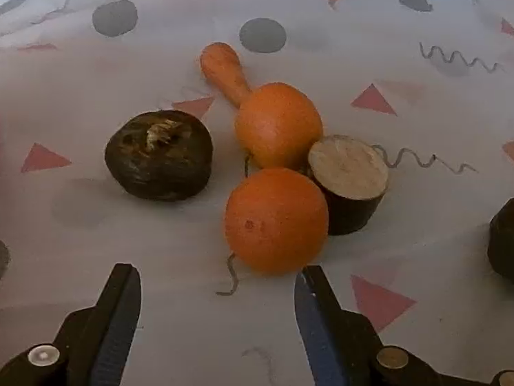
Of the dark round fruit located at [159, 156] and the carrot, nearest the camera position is the dark round fruit.
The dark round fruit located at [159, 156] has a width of 0.047 meters.
